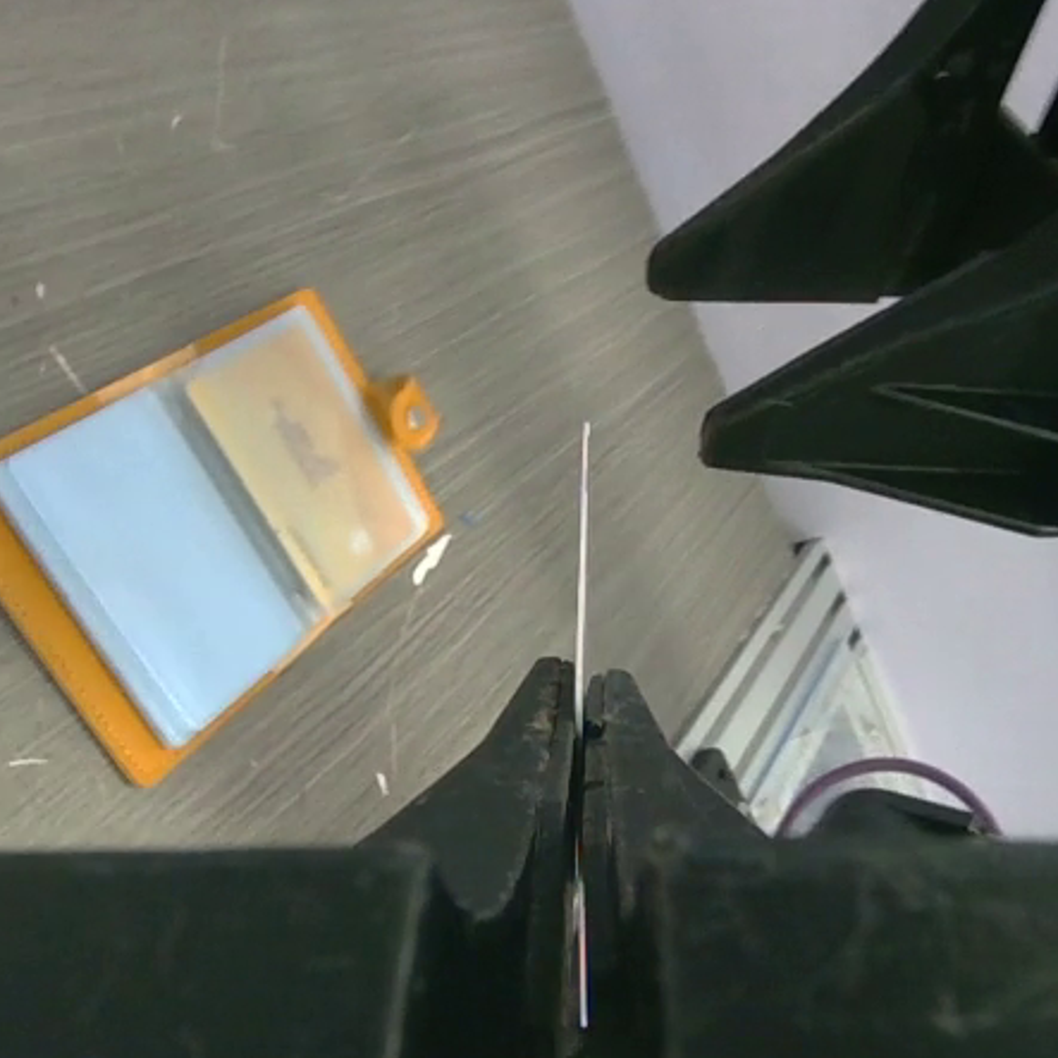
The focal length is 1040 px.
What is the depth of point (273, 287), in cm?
37.1
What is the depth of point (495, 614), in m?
0.434
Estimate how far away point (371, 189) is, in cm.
41.9
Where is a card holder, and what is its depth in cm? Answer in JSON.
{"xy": [194, 512], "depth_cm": 32.1}
